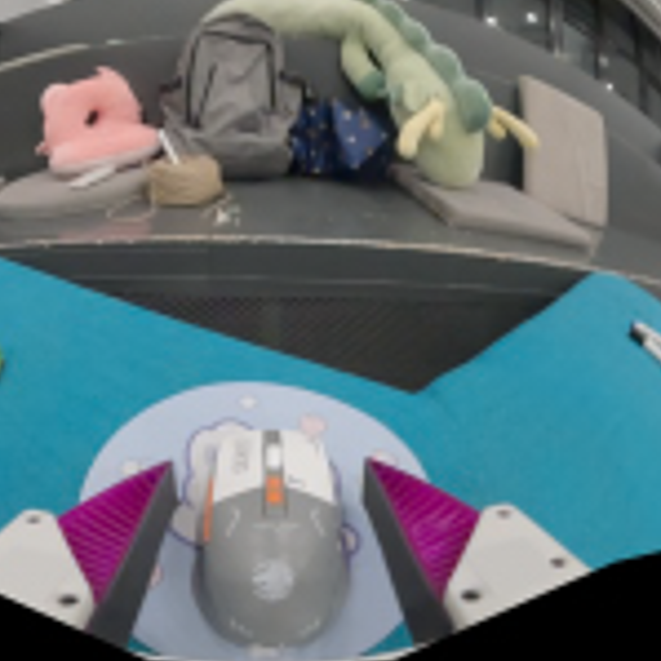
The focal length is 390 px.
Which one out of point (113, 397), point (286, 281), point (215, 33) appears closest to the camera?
point (113, 397)

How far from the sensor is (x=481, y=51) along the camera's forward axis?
1.34m

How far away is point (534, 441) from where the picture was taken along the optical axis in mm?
261

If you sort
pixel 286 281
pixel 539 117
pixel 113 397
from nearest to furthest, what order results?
pixel 113 397 → pixel 286 281 → pixel 539 117

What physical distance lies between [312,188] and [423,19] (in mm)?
1193

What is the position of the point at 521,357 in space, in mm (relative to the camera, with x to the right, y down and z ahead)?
(197, 27, 362)

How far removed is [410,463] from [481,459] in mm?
56

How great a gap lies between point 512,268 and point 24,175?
4.198ft

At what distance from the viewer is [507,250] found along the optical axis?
657 mm

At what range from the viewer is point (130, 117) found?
81.6cm

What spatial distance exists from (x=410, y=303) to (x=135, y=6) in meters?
1.56

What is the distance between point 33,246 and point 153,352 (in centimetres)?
38.8

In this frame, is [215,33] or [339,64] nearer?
[215,33]

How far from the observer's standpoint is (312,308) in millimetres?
615

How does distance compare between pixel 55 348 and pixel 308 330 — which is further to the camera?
pixel 308 330

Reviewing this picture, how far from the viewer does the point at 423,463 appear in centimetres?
23.9

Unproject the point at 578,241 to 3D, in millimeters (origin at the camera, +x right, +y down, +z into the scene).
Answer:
(619, -207, 784)

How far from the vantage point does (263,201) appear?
0.73 m

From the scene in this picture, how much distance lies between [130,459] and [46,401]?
0.309 ft

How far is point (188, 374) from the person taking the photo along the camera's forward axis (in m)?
0.28

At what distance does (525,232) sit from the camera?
752 millimetres

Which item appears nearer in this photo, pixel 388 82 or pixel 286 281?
pixel 286 281

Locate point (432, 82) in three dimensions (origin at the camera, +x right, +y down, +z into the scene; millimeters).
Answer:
(255, -555, 729)
